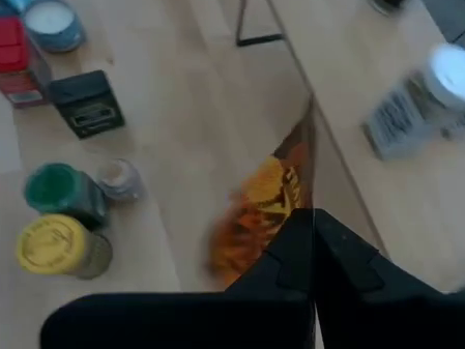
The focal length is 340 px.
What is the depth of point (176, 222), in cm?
41.0
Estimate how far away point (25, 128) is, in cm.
40.8
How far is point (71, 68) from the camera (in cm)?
44.8
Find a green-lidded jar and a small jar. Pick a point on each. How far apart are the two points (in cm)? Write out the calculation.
Green-lidded jar: at (61, 192), depth ≈ 29.0 cm
Small jar: at (59, 249), depth ≈ 27.3 cm
Gap across the image ≈ 4.6 cm
Depth gap = 29.0 - 27.3 = 1.7 cm
Straight-line distance = √(gap across the image² + depth gap²) = √(4.6² + 1.7²) = 4.9 cm
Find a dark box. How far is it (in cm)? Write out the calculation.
Pixel: (84, 100)
Opposite edges: (60, 112), (113, 95)
Size in pixels = √((113 - 60)² + (112 - 95)²) = 56 px
True size ≈ 5.7 cm
Distance = focal length · true size / size in pixels = 340 · 5.7 / 56 = 34.6 cm
